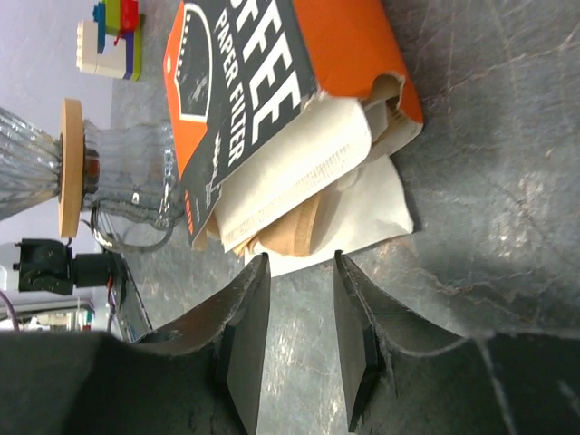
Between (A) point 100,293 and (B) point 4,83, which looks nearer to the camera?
(B) point 4,83

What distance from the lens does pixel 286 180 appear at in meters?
0.152

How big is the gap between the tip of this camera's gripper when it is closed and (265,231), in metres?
0.043

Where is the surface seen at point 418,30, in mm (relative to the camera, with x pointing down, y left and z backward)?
(-74, -50, -151)

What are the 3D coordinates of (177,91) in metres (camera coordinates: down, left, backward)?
(-0.073, 0.064, -0.227)

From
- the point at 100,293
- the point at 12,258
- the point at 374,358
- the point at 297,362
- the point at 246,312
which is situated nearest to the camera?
the point at 374,358

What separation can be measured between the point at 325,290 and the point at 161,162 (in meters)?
0.222

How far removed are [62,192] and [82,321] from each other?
3.718 ft

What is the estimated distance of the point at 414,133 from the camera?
0.485 feet

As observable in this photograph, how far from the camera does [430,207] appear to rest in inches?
5.74

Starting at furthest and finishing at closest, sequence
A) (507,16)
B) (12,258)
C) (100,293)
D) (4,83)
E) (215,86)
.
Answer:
(100,293) > (4,83) > (12,258) > (215,86) > (507,16)

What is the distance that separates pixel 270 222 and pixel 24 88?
0.883 m

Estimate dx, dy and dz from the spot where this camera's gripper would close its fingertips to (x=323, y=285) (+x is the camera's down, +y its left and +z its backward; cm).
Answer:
(1.8, -1.3, -5.2)

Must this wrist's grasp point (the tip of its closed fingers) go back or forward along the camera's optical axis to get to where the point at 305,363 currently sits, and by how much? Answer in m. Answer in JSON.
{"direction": "forward", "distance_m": 0.064}

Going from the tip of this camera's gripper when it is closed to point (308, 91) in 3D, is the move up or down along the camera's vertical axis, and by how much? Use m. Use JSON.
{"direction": "up", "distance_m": 0.056}

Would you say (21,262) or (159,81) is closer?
(159,81)

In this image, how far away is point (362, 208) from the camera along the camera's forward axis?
17.1 cm

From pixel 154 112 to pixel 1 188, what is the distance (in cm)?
25.3

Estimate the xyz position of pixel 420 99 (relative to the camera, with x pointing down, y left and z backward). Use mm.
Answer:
(-46, -51, -150)

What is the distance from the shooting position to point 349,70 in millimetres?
123

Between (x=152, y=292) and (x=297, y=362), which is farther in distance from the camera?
(x=152, y=292)

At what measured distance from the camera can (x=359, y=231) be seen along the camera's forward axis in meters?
0.174

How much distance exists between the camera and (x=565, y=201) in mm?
106

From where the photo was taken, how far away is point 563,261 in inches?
4.19

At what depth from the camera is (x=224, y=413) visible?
73 mm

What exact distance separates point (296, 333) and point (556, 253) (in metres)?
0.146

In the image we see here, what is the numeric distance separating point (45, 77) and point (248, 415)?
3.100 feet
